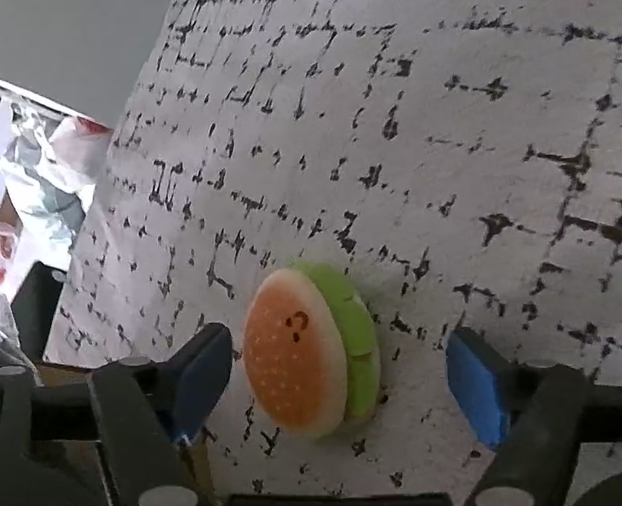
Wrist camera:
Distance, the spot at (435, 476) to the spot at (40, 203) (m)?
1.49 m
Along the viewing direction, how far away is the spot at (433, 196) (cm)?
18 cm
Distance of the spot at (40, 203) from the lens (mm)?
1419 mm
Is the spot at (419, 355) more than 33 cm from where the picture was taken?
no
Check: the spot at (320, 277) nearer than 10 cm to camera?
no
